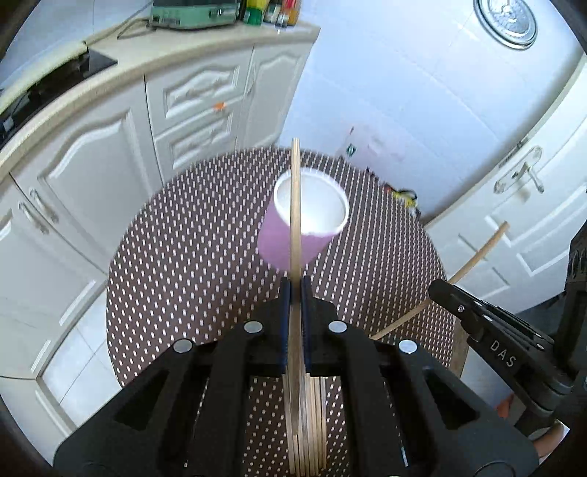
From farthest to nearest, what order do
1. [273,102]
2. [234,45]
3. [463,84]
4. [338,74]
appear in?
1. [273,102]
2. [338,74]
3. [463,84]
4. [234,45]

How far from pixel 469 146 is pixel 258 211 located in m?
0.95

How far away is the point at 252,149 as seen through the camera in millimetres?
380

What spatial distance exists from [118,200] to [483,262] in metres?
1.47

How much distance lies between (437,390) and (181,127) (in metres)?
0.78

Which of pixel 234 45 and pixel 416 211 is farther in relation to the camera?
pixel 416 211

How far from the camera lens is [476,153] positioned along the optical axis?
0.71m

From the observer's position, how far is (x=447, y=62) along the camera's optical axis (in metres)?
0.55

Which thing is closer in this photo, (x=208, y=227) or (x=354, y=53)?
(x=208, y=227)

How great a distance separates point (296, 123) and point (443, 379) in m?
1.29

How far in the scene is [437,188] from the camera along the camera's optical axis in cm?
94.1

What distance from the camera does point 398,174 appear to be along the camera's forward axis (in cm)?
102.8

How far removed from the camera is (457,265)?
0.87 metres

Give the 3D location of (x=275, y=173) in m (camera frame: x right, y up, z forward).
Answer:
(-0.032, 0.090, 0.367)

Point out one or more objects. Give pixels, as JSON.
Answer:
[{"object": "wooden chopstick", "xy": [295, 205]}]

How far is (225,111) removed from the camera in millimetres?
733

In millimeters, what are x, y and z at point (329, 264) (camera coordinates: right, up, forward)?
(49, -51, 314)

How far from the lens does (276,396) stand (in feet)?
0.68
